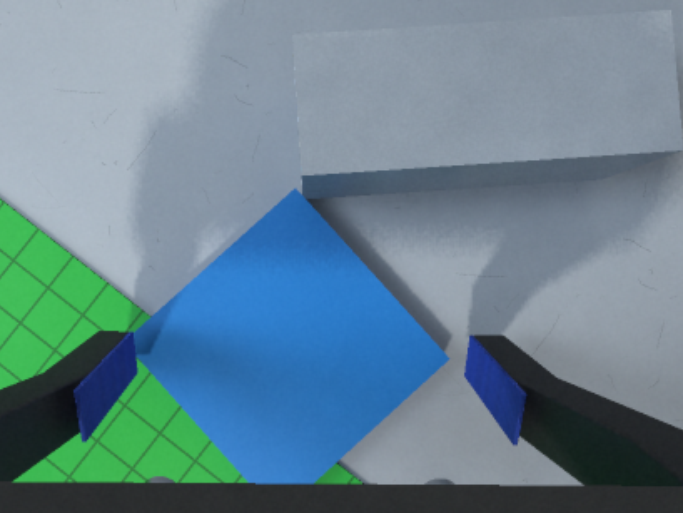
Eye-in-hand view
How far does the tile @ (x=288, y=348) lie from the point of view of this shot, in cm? 13.4 cm
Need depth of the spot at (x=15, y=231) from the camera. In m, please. 0.134 m
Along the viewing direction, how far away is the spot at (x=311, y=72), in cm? 11.5 cm
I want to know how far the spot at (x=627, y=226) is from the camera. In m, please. 0.153 m
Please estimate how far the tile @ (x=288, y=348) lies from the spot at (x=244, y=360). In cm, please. 1.5 cm
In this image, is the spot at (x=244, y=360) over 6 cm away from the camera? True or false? True
